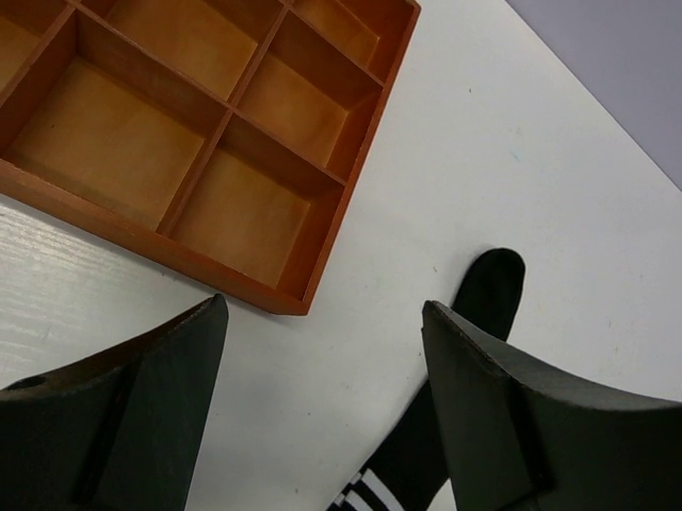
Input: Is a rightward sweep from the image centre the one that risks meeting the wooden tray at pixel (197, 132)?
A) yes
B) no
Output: B
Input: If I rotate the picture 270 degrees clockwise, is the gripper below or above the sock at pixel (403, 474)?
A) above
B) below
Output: B
